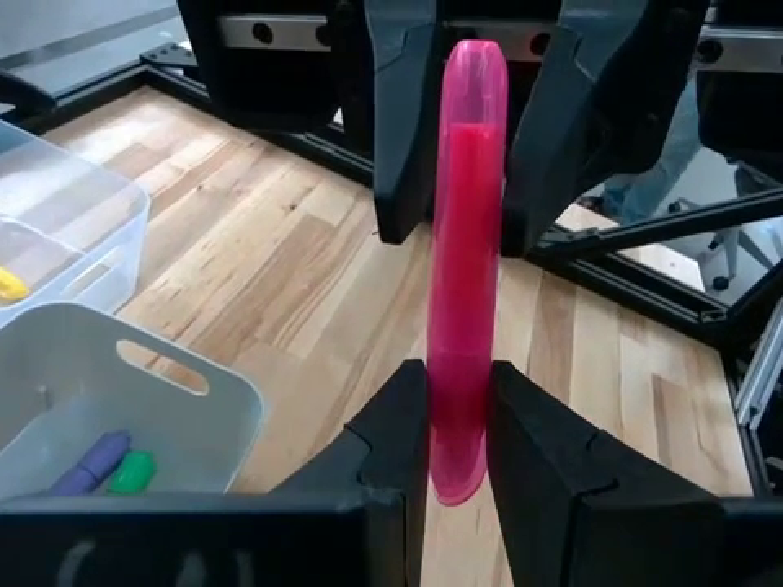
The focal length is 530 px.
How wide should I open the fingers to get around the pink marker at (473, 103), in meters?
The true width of the pink marker at (473, 103) is 0.011 meters.
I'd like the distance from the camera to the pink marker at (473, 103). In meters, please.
Relative to the camera, the pink marker at (473, 103) sits at a depth of 0.083 meters.
